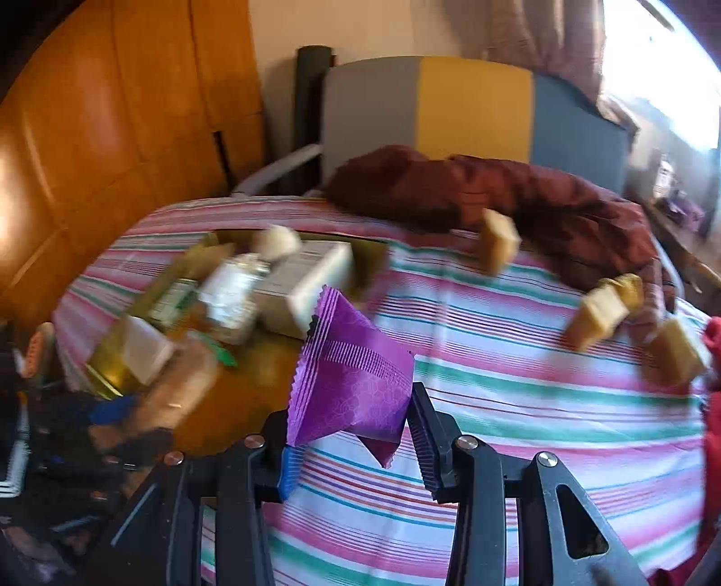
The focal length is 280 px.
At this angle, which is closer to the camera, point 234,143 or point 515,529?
point 515,529

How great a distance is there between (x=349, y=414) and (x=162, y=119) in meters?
1.210

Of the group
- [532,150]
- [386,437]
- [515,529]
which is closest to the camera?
[386,437]

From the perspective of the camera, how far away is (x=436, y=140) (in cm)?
74.1

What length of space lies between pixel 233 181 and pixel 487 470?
1405 millimetres

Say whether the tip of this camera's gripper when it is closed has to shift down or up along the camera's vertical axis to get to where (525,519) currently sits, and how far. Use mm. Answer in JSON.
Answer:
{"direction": "down", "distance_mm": 20}

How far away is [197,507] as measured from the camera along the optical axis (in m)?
0.056

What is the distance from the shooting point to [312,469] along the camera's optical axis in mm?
176

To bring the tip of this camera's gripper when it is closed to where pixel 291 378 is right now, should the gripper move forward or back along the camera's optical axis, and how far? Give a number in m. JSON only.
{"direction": "forward", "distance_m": 0.104}

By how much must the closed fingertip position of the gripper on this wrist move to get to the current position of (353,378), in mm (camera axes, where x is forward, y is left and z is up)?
(-41, 3, 16)

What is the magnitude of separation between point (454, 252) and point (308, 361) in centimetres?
30.6

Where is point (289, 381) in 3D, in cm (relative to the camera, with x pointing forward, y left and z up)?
(23.1, 6.1, -5.7)

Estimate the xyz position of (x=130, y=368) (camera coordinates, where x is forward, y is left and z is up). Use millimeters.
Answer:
(228, 257, -59)

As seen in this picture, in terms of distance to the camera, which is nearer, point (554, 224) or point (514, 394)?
point (514, 394)

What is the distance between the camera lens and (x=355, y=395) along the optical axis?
0.087 m

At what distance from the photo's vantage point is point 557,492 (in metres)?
0.049

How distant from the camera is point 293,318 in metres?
0.228

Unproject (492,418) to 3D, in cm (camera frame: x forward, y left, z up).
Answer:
(19.3, -10.7, -8.2)

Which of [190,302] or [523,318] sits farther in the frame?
[190,302]

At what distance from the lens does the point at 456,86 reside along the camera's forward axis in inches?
23.80

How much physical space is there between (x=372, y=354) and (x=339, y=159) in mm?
1020

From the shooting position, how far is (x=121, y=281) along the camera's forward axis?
40.2 centimetres

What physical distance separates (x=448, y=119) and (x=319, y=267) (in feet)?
2.592

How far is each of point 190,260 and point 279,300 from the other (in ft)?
0.687

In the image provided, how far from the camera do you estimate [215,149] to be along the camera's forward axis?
949 mm

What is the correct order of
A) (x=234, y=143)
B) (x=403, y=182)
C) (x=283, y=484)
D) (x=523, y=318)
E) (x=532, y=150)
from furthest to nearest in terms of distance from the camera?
(x=234, y=143) > (x=532, y=150) > (x=403, y=182) > (x=523, y=318) > (x=283, y=484)

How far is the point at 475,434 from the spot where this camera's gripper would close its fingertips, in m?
0.118
